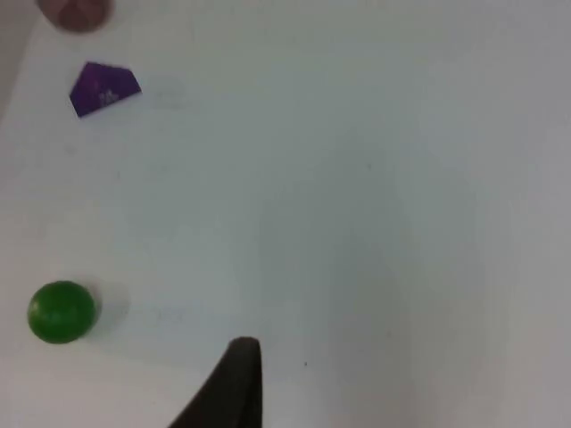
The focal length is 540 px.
**How far is the green ball at (62, 310) to the triangular block at (105, 88)? Tell me briefly.**
Best guess: 0.204 meters.

**Tell me the actual length of the triangular block at (105, 88). Tell me briefly.**
Around 0.057 meters, longest side.

**Could you check which is nearer to the camera, the green ball at (62, 310) or the triangular block at (105, 88)? Tell me briefly.**
The green ball.

